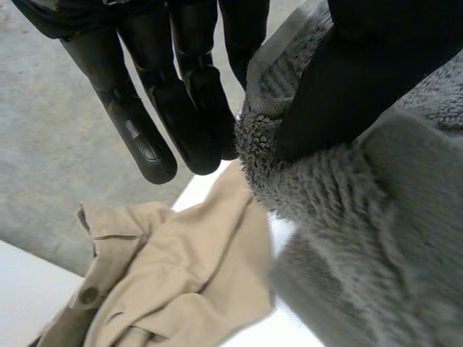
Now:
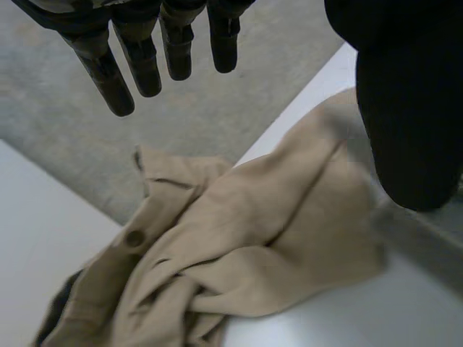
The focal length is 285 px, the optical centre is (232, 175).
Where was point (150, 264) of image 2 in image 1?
[106, 319]
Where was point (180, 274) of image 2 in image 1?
[134, 325]
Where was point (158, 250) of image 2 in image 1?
[112, 303]
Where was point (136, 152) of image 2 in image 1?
[81, 210]
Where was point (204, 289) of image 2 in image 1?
[154, 335]
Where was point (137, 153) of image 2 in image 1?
[82, 211]
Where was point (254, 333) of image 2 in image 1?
out of view
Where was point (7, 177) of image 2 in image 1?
out of view
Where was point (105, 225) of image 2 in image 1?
[56, 275]
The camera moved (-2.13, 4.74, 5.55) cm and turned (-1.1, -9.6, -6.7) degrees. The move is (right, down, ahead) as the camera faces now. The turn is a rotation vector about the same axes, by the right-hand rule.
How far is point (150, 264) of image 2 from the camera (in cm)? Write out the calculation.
Same point in image 1: (106, 319)
Lens distortion: small
Corrected for the turn = (106, 319) rotated by (1.1, 9.6, 6.7) degrees = (146, 292)
Parallax in y = 292 - 264 = 28 px
Pixels from centre = 292 - 175 = 117 px
Depth = (focal length * move down - pixels from centre * move ahead) / parallax = (285 * 4.74 - 117 * 5.55) / 28 = (1350.9 - 649.35) / 28 = 701.55 / 28 = 25.1 cm
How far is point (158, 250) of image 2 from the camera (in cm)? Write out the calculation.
Same point in image 1: (112, 303)
Lens distortion: small
Corrected for the turn = (112, 303) rotated by (1.1, 9.6, 6.7) degrees = (153, 278)
Parallax in y = 278 - 250 = 28 px
Pixels from centre = 278 - 175 = 103 px
Depth = (focal length * move down - pixels from centre * move ahead) / parallax = (285 * 4.74 - 103 * 5.55) / 28 = (1350.9 - 571.65) / 28 = 779.25 / 28 = 27.8 cm
